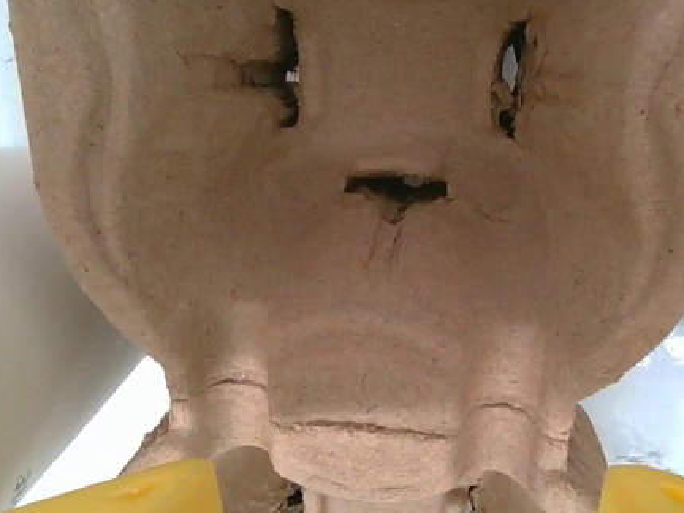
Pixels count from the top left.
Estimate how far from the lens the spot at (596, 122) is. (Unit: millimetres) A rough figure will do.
roughly 92 mm

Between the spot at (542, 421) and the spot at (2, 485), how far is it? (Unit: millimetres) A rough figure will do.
roughly 86 mm

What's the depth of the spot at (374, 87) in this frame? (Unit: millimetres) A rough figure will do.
roughly 126 mm

